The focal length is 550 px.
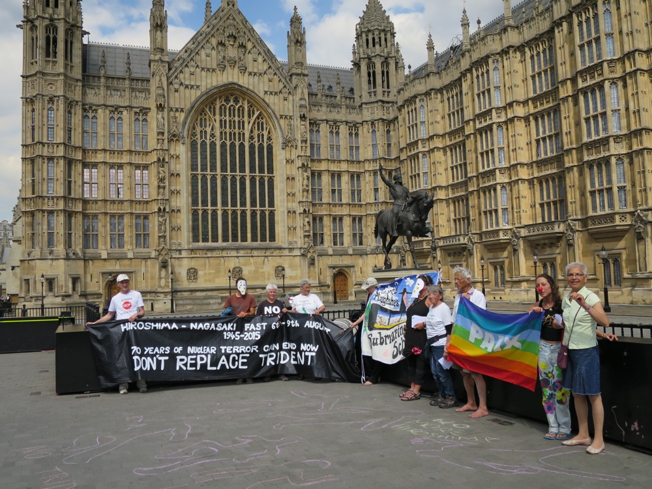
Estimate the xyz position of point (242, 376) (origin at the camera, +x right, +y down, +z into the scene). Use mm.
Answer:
(-1788, 2840, 11773)

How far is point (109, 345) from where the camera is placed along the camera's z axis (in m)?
11.3

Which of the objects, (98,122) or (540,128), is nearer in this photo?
(540,128)

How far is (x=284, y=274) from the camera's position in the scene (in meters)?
43.4

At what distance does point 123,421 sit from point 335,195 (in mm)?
39632

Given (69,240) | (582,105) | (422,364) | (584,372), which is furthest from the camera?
(69,240)

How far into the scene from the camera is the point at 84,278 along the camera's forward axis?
129 ft

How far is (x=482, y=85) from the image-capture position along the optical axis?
1479 inches

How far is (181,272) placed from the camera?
4106 cm

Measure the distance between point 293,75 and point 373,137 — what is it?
8.79 metres

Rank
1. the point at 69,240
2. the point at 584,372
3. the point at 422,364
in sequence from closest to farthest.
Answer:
the point at 584,372 → the point at 422,364 → the point at 69,240

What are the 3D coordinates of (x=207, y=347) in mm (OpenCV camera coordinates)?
(-2532, 2186, 11648)

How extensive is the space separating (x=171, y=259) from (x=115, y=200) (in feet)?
20.1

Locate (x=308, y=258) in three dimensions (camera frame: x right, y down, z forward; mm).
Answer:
(-1452, 1135, 44312)

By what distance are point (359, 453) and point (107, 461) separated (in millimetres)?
3120

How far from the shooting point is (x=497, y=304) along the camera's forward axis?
33281 mm

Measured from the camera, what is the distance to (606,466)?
6223 millimetres

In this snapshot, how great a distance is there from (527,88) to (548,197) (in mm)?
7310

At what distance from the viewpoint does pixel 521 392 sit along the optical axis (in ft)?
27.5

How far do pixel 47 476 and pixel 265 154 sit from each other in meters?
40.1

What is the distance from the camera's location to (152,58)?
136ft

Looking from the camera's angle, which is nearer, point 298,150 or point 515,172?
point 515,172

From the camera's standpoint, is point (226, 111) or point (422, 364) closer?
point (422, 364)
